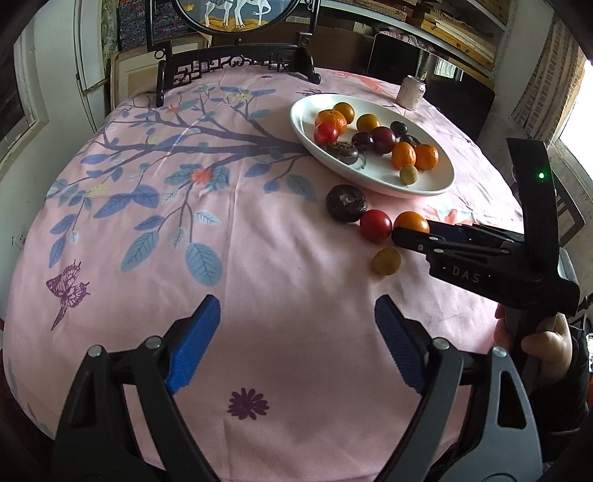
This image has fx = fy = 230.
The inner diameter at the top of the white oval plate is 245 mm.
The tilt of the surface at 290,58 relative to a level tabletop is 83°.
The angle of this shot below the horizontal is 55°.
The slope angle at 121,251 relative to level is 0°.
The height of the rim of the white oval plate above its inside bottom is 29 mm.
